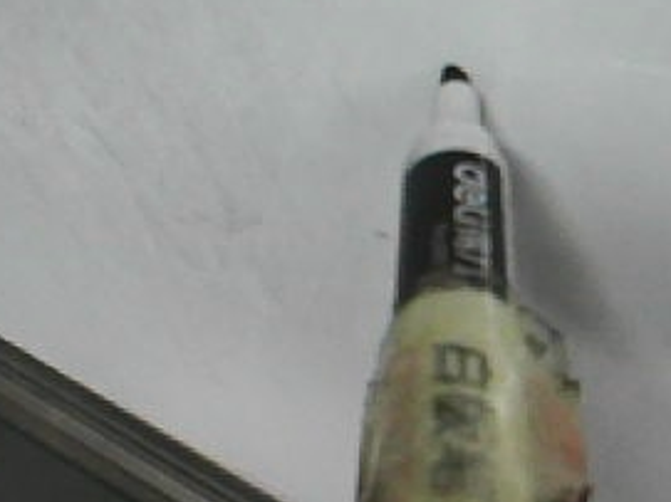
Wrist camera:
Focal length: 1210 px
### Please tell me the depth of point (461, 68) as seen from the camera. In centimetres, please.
18.3

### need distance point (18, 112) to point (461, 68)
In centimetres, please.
10.4

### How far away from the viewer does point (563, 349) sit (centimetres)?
14.3

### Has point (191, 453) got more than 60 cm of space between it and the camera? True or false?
False

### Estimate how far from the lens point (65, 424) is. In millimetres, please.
274

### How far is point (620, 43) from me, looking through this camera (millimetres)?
166

